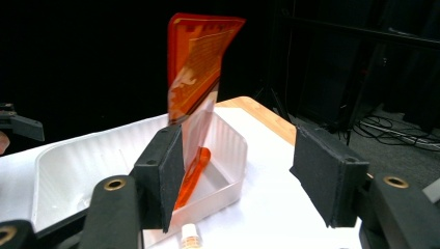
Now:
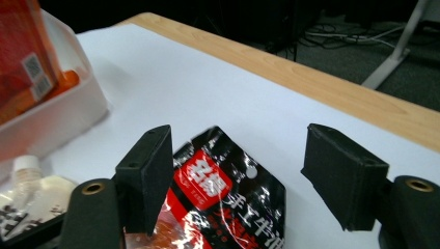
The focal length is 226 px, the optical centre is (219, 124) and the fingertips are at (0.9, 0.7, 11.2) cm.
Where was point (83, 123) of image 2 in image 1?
[221, 204]
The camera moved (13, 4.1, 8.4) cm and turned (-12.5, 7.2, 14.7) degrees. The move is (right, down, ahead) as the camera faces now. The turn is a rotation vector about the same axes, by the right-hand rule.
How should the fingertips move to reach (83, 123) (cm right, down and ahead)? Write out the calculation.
Same point in image 1: (221, 204)
Lens distortion: small
Without the rotation = (221, 204) rotated by (12.5, -7.2, -14.7) degrees = (207, 153)
Parallax in x = 207 - 83 = 124 px
Pixels from centre = 207 - 219 = -12 px
Depth = (focal length * move right - pixels from centre * move ahead) / parallax = (226 * 13 - (-12) * 8.4) / 124 = (2938 - (-100.8)) / 124 = 3038.8 / 124 = 24.5 cm
Right of the camera ~ -14.9 cm
Down from the camera ~ 0.0 cm
Offset = (right, down, depth) - fingertips = (-14.9, 0.0, 24.5) - (0.9, 0.7, 11.2) = (-15.8, -0.7, 13.3) cm
Between the fingers? no
